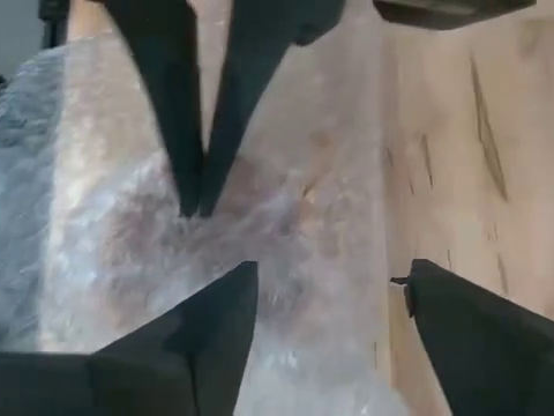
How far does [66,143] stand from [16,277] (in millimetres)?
100

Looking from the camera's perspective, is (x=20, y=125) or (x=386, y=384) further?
(x=20, y=125)

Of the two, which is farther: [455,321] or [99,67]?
[99,67]

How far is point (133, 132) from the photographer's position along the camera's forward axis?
0.274 metres

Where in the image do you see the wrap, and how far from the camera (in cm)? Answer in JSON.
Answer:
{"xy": [159, 231], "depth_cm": 25.8}

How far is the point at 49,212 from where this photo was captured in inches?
10.79

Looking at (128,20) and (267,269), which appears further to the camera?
(267,269)

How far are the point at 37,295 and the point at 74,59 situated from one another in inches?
6.90

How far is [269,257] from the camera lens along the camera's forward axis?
0.244m

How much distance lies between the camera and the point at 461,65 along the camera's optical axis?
0.805ft

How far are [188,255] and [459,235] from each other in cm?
17.5

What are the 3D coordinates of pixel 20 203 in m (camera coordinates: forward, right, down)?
(0.278, -0.185, -0.003)

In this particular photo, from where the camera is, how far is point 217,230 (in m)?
0.252

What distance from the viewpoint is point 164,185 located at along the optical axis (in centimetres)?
26.3

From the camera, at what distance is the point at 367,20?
262 mm

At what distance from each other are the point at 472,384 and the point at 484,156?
198 mm

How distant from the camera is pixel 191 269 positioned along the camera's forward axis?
25.0cm

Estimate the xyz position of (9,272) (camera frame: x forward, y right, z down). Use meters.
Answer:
(0.269, -0.186, 0.045)
